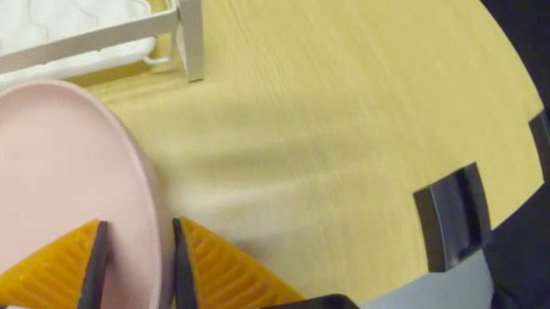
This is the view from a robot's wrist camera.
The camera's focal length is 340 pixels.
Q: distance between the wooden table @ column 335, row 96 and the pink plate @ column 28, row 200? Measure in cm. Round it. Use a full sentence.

As the crow flies, the wooden table @ column 335, row 96 to the pink plate @ column 28, row 200 is 21 centimetres.

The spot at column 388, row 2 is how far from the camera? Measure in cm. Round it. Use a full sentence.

The distance between the lens and the spot at column 388, row 2 is 28 centimetres.

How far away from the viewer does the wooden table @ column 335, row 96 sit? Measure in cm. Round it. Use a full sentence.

Relative to the camera, the wooden table @ column 335, row 96 sits at a depth of 23 centimetres.

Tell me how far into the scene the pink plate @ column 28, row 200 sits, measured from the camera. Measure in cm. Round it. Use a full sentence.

From where the picture was taken, the pink plate @ column 28, row 200 is about 14 centimetres away.

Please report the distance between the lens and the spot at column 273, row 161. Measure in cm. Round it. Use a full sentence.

The camera sees the spot at column 273, row 161 at a depth of 21 centimetres.

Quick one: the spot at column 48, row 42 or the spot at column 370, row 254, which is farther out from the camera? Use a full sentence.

Between the spot at column 48, row 42 and the spot at column 370, row 254, the one that lies farther from the camera is the spot at column 370, row 254.

